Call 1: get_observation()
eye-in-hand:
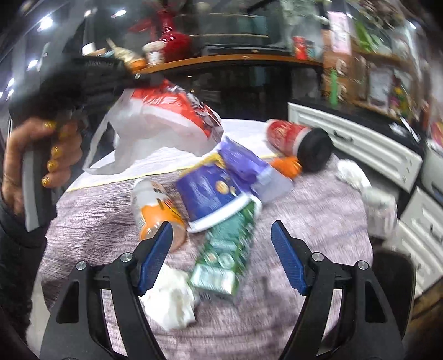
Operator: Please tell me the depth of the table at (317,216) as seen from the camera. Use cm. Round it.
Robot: about 21 cm
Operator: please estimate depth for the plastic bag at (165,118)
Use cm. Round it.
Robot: about 16 cm
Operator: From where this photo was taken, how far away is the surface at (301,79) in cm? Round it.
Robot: about 114 cm
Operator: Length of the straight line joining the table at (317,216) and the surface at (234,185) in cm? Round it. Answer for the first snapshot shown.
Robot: about 13 cm
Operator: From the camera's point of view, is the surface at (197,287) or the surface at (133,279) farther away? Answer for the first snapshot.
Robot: the surface at (197,287)
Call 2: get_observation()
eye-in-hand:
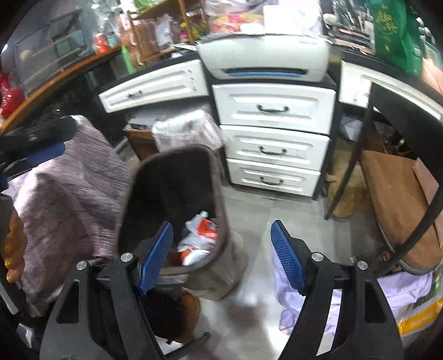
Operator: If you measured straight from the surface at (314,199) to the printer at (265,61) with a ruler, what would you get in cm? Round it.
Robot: about 71 cm
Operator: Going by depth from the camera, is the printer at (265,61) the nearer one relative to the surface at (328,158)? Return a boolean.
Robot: true
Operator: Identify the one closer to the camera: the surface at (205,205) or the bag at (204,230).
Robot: the bag at (204,230)
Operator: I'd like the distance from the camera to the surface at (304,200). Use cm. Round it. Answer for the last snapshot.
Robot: about 84 cm
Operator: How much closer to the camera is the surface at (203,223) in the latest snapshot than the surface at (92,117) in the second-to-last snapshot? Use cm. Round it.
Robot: 31 cm
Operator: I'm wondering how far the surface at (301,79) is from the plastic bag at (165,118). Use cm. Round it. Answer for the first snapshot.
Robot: about 144 cm
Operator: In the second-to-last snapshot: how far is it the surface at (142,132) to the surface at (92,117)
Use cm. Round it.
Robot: about 103 cm
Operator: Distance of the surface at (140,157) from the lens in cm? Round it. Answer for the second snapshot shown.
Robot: about 122 cm
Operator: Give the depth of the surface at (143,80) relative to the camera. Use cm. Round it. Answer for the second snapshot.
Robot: about 63 cm
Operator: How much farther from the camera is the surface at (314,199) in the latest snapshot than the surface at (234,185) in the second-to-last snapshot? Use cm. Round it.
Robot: 61 cm
